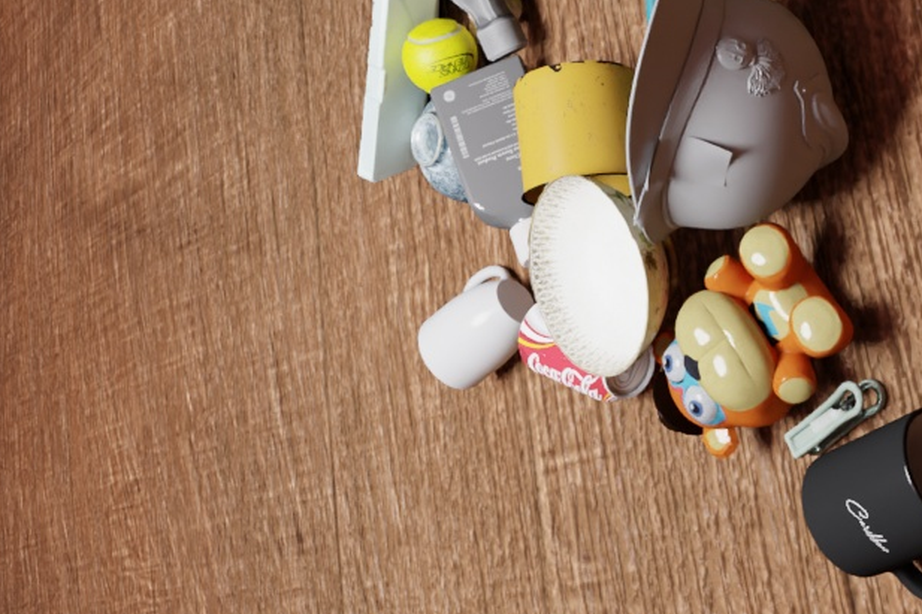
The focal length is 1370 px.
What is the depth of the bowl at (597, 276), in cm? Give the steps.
Endpoints: (597, 179), (597, 377)
Physical span ≈ 14.4 cm
Span in pixels = 377 − 179 = 198 px
Depth = focal length × physical span ÷ span in pixels = 1370 × 14.4 ÷ 198 = 99.6 cm
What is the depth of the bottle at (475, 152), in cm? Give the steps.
Endpoints: (470, 72), (525, 217)
Physical span ≈ 12.9 cm
Span in pixels = √((525 − 470)² + (217 − 72)²) = 155 px
Depth = focal length × physical span ÷ span in pixels = 1370 × 12.9 ÷ 155 = 114.0 cm
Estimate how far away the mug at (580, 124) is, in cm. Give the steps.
Endpoints: (531, 70), (531, 205)
Physical span ≈ 10.4 cm
Span in pixels = 205 − 70 = 135 px
Depth = focal length × physical span ÷ span in pixels = 1370 × 10.4 ÷ 135 = 105.5 cm
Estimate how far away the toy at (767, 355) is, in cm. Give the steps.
Endpoints: (796, 241), (667, 426)
Physical span ≈ 15.2 cm
Span in pixels = √((796 − 667)² + (426 − 241)²) = 226 px
Depth = focal length × physical span ÷ span in pixels = 1370 × 15.2 ÷ 226 = 92.1 cm
